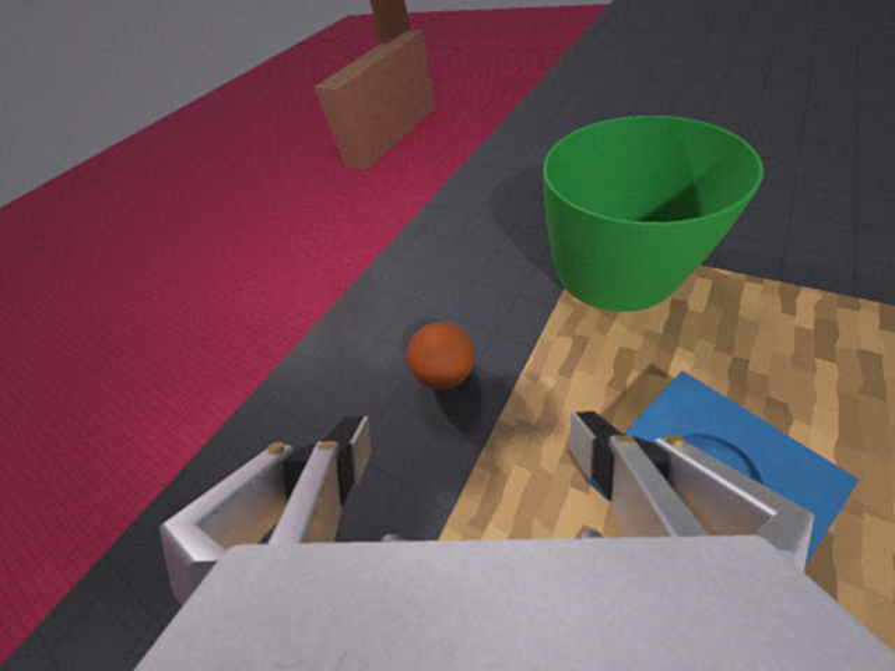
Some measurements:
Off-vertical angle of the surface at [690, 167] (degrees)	8 degrees
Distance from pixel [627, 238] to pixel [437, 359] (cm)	11.4 centimeters
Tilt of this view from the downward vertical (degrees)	38 degrees
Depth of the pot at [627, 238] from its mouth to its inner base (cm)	7.5 centimeters
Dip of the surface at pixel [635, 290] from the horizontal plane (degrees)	78 degrees
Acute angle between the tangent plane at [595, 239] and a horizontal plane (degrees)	84 degrees
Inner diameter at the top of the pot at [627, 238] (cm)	10.4 centimeters
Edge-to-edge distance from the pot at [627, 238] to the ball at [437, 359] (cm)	7.6 centimeters
